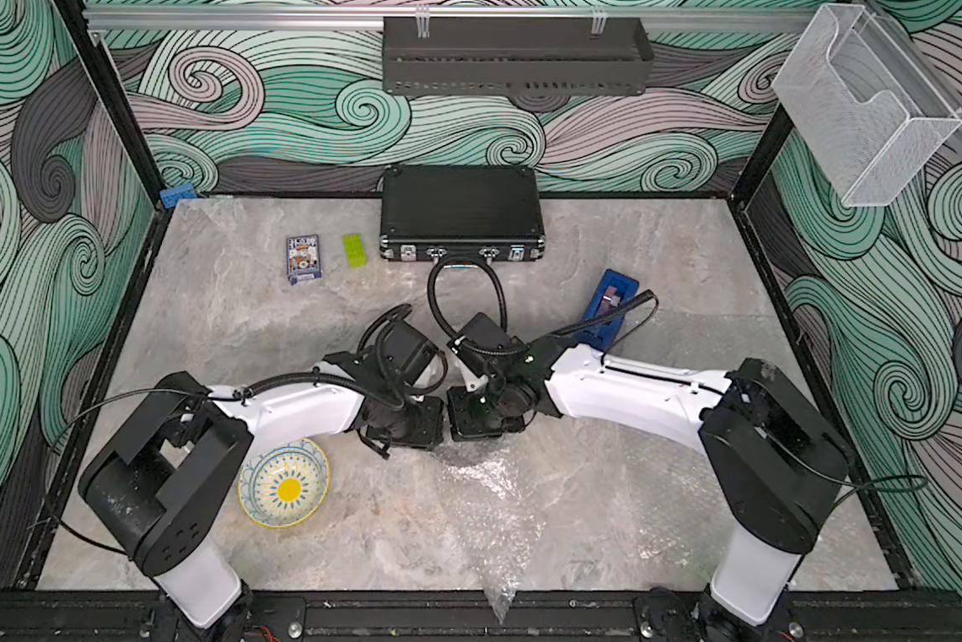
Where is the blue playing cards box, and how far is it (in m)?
(300, 251), 1.125 m
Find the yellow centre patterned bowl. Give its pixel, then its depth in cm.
(286, 491), 85.5 cm
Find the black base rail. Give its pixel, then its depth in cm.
(887, 624), 76.3 cm
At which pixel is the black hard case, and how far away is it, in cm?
(441, 213), 114.6 cm
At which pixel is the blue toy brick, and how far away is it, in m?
(171, 197), 1.246 m
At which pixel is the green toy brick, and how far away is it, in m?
(353, 245), 1.140 m
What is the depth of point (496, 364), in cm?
70.8
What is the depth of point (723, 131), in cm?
117.7
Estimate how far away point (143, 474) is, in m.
0.474
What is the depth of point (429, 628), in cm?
76.3
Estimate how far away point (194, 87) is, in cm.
109.9
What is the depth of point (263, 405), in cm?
53.2
